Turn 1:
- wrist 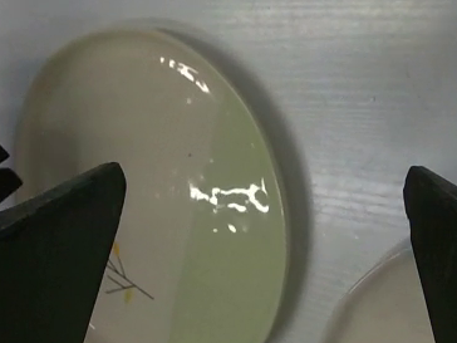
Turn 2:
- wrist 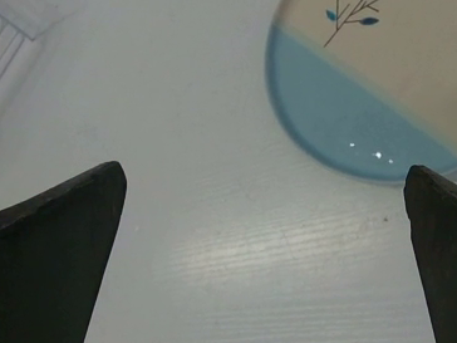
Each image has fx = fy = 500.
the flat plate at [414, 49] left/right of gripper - Right.
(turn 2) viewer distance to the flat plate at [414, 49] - 0.348 metres.
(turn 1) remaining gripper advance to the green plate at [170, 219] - 0.051 metres.
